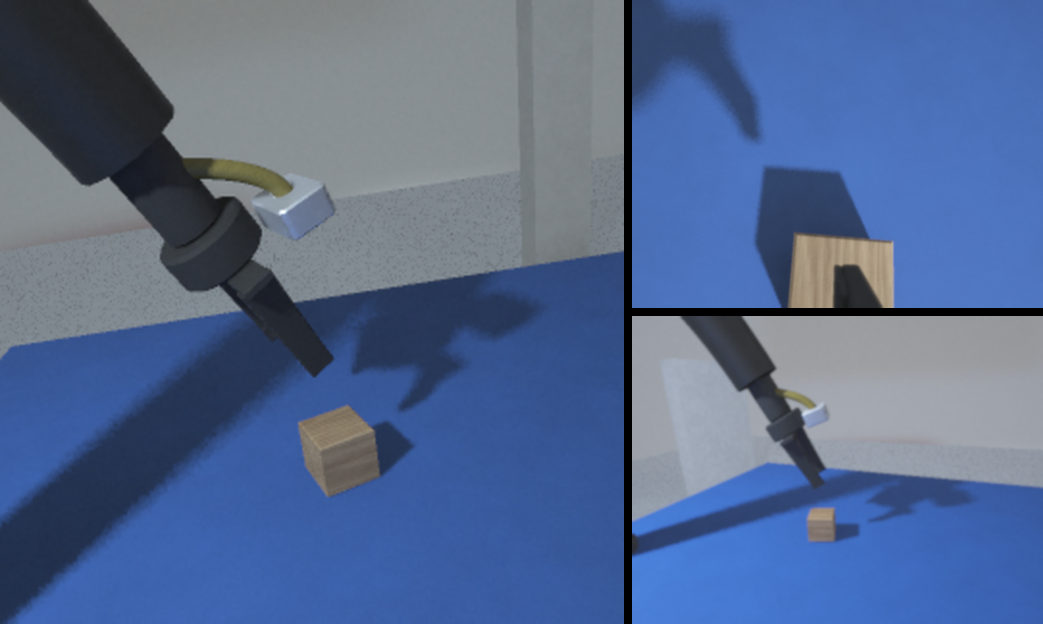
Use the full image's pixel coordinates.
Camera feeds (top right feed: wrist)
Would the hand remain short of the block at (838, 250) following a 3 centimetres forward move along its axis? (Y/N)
Y
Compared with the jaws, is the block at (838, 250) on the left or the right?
right
